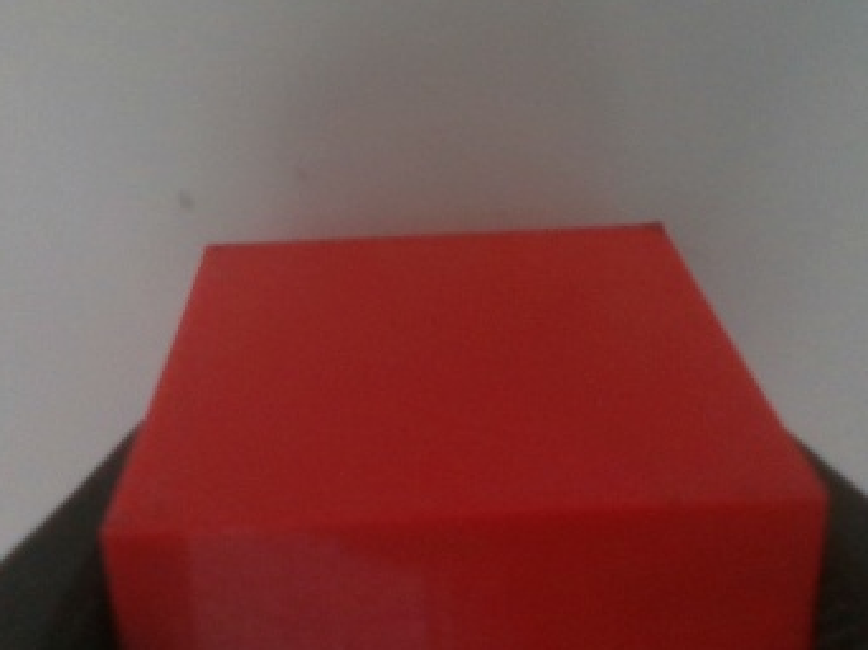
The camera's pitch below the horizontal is 66°.
